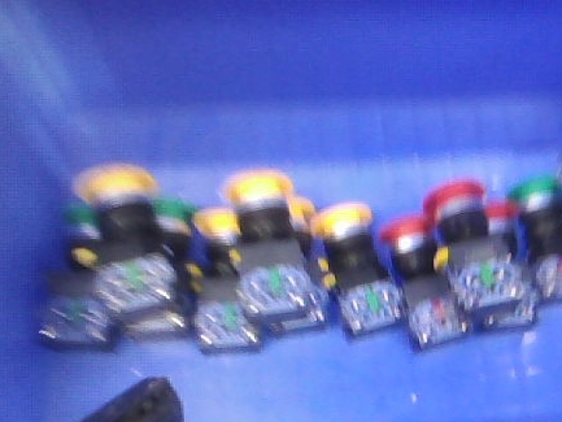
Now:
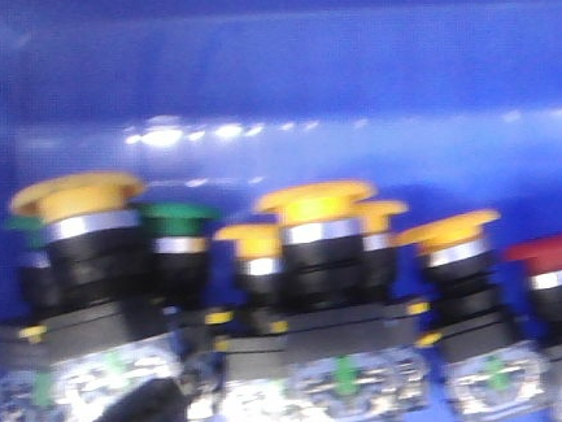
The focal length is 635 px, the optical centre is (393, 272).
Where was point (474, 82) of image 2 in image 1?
[359, 144]
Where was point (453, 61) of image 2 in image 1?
[345, 132]
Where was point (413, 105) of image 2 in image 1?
[321, 157]
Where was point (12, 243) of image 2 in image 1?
[60, 232]
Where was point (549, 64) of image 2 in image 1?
[404, 134]
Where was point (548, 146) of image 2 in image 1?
[406, 179]
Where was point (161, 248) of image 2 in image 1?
[162, 222]
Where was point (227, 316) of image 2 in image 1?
[200, 269]
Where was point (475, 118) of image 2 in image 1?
[360, 164]
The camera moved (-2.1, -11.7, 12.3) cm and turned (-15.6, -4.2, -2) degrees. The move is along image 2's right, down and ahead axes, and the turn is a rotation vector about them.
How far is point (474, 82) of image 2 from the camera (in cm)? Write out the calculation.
Match in image 1: (359, 144)
Lens distortion: small
Without the rotation = (359, 144) rotated by (15.6, 4.2, 2) degrees = (413, -52)
Disparity in y = -52 - 82 = -134 px
Pixels from centre = -52 - 272 = -324 px
Depth = (focal length * move down - pixels from centre * move ahead) / disparity = (635 * (-11.7) - (-324) * 12.3) / (-134) = (-7429.5 - (-3985.2)) / (-134) = -3444.3 / (-134) = 25.7 cm
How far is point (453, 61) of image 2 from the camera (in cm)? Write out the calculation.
Match in image 1: (345, 132)
Lens distortion: small
Without the rotation = (345, 132) rotated by (15.6, 4.2, 2) degrees = (398, -66)
Disparity in y = -66 - 61 = -127 px
Pixels from centre = -66 - 272 = -338 px
Depth = (focal length * move down - pixels from centre * move ahead) / disparity = (635 * (-11.7) - (-338) * 12.3) / (-127) = (-7429.5 - (-4157.4)) / (-127) = -3272.1 / (-127) = 25.8 cm
